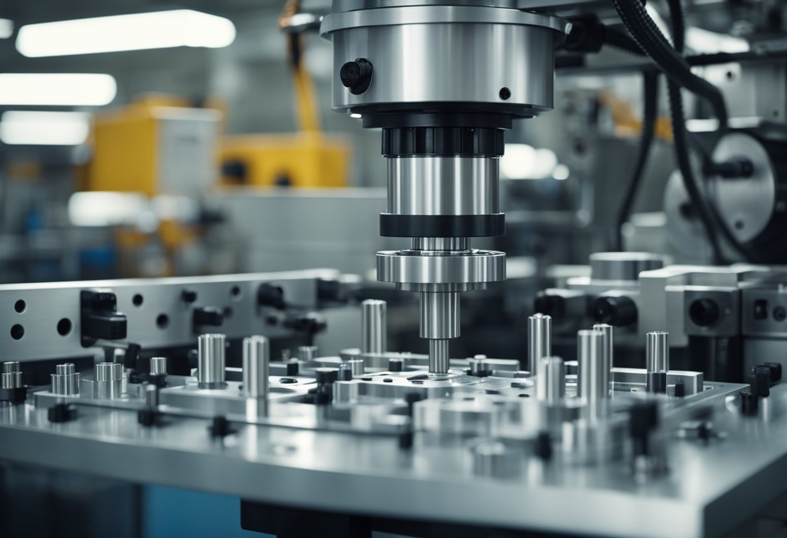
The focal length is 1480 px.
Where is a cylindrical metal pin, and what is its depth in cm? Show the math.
Pixel: (593, 371)
Edges: (590, 330), (595, 418)
Apparent span = √((595 − 590)² + (418 − 330)²) = 88 px
True span ≈ 6.6 cm
Depth = focal length × true span ÷ apparent span = 1480 × 6.6 ÷ 88 = 111.0 cm
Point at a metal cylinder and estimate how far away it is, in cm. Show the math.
Pixel: (443, 185)
Edges: (388, 185), (498, 185)
Apparent span = 498 − 388 = 110 px
True span ≈ 8.8 cm
Depth = focal length × true span ÷ apparent span = 1480 × 8.8 ÷ 110 = 118.4 cm
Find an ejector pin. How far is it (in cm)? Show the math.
Pixel: (538, 340)
Edges: (534, 373), (542, 313)
Apparent span = √((542 − 534)² + (373 − 313)²) = 61 px
True span ≈ 4.9 cm
Depth = focal length × true span ÷ apparent span = 1480 × 4.9 ÷ 61 = 118.9 cm
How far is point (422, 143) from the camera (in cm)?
119.2
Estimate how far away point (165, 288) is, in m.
1.443
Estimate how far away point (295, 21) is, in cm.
146.4
